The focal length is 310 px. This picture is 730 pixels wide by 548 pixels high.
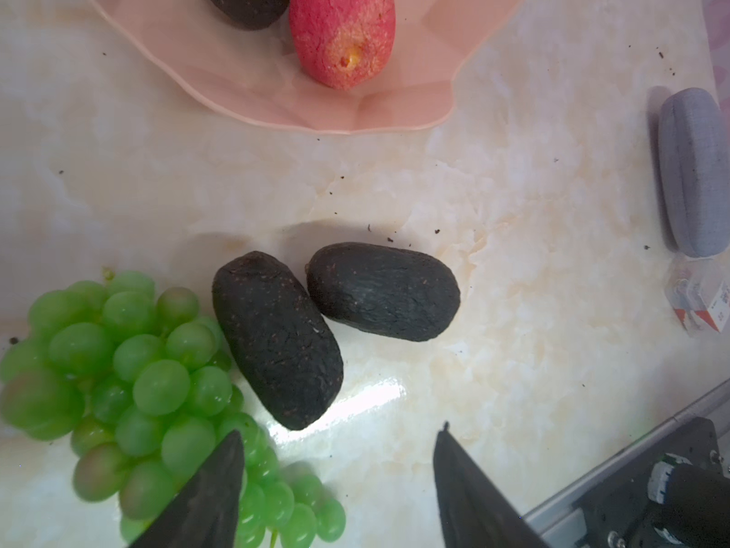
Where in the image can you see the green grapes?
[142,382]

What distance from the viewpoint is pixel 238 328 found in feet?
0.437

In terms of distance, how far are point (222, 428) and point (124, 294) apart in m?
0.067

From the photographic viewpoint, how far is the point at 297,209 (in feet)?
0.622

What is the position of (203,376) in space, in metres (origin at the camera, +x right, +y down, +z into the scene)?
(-0.065, 0.038, 0.117)

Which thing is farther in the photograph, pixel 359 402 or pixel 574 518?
pixel 574 518

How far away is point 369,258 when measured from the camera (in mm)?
162

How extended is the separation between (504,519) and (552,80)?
34.5 centimetres

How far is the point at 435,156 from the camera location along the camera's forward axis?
237mm

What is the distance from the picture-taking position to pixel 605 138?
1.067ft

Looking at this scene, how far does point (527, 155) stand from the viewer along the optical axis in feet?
0.913

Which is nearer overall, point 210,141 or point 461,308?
point 210,141

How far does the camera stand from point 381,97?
0.575 feet

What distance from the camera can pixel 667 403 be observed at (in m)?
0.344

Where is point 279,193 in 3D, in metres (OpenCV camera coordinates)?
(-0.054, -0.047, 0.185)

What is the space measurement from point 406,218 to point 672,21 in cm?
43.3

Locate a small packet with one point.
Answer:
[701, 303]

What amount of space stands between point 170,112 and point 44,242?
88mm

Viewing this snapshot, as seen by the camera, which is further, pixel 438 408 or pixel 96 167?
pixel 438 408
